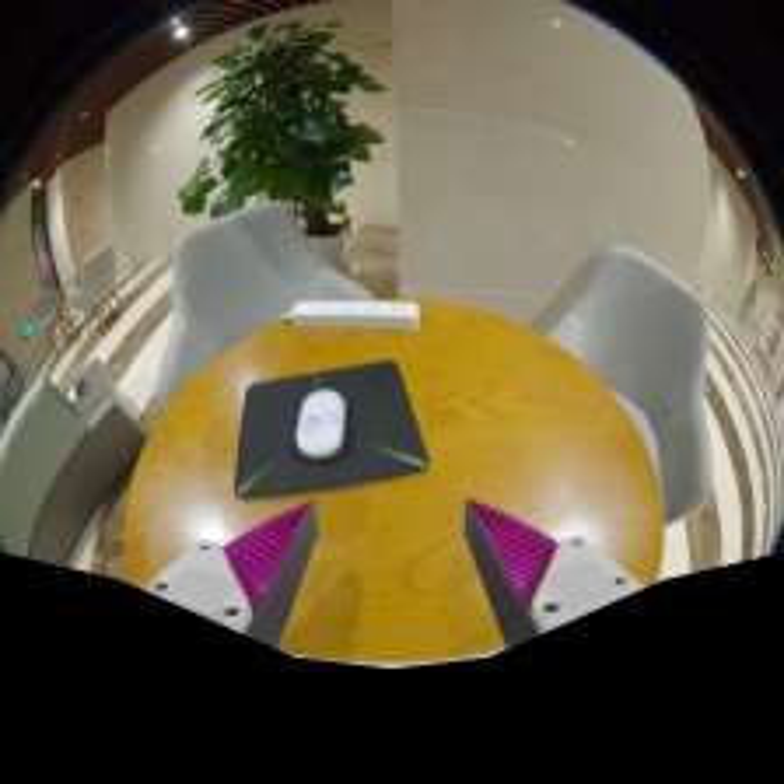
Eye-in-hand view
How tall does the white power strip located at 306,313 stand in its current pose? 2.9cm
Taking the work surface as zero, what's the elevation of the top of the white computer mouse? 2.8cm
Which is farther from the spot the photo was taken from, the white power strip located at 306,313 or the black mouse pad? The white power strip
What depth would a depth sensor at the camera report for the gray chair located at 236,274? 94.9cm
